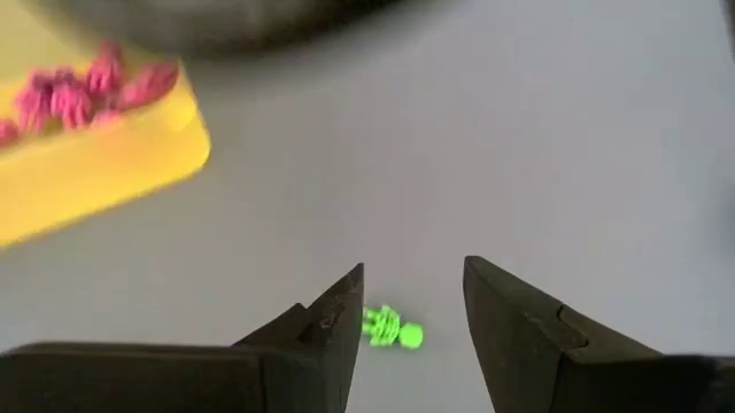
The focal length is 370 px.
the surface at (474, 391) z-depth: 18.5 cm
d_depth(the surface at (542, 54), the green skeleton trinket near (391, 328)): 9.1 cm
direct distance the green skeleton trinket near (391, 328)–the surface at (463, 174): 10.4 cm
